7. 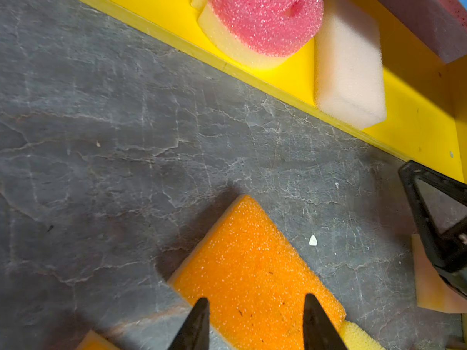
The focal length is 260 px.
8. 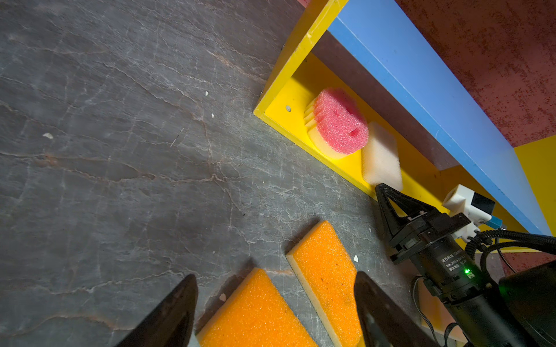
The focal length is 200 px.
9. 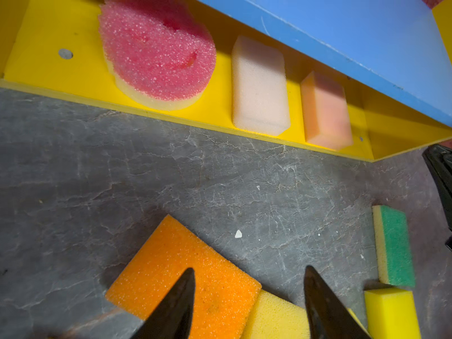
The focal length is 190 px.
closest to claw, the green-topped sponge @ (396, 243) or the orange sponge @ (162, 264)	the orange sponge
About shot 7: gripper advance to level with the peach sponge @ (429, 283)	12.7 cm
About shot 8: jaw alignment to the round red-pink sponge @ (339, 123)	9.5 cm to the right; 2.1 cm up
